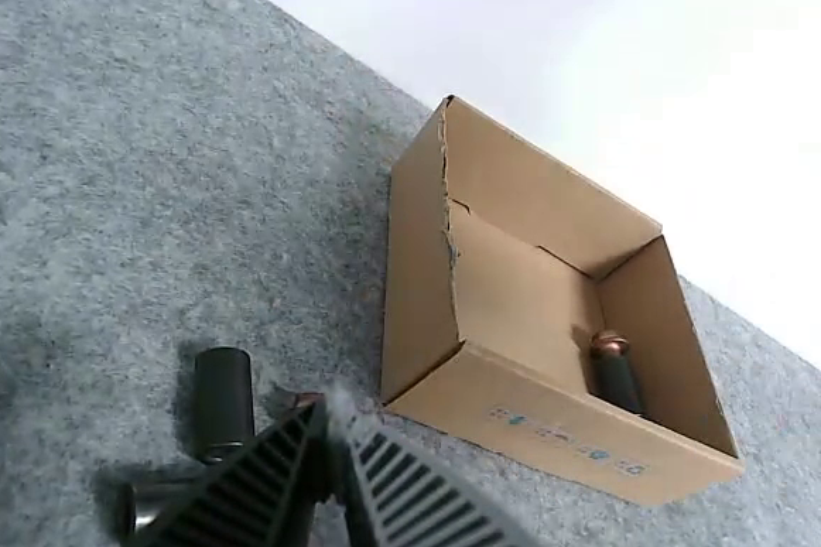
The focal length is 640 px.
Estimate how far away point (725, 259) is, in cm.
46.4
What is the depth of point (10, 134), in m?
0.222
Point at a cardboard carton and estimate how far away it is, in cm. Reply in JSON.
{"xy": [517, 259], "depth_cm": 35.9}
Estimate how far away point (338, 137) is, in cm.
33.1
